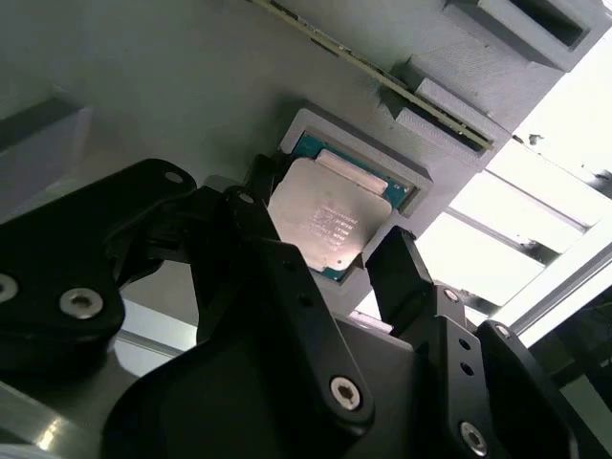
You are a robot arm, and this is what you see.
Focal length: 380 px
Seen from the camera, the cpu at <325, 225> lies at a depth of 15 cm.
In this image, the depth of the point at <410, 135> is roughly 14 cm.
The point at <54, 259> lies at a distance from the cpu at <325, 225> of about 10 cm.
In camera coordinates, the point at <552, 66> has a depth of 11 cm.
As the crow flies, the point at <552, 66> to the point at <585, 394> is 177 cm.
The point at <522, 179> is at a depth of 16 cm.
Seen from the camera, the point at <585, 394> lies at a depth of 141 cm.
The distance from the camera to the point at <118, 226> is 8 cm.
